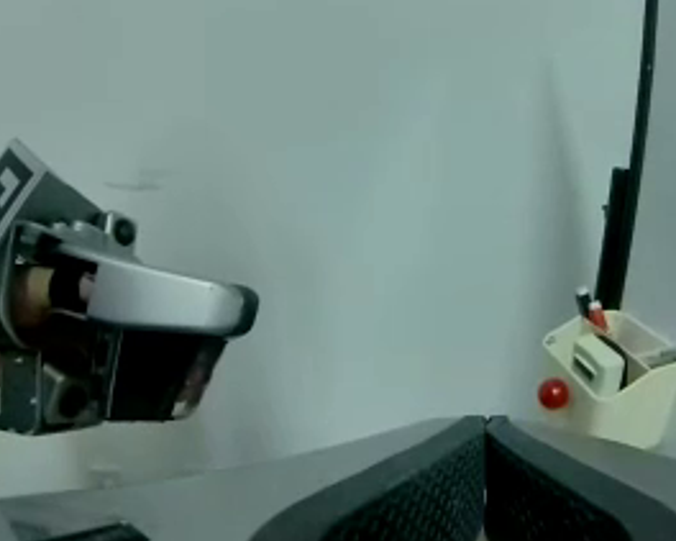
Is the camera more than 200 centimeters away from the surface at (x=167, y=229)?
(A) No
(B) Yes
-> A
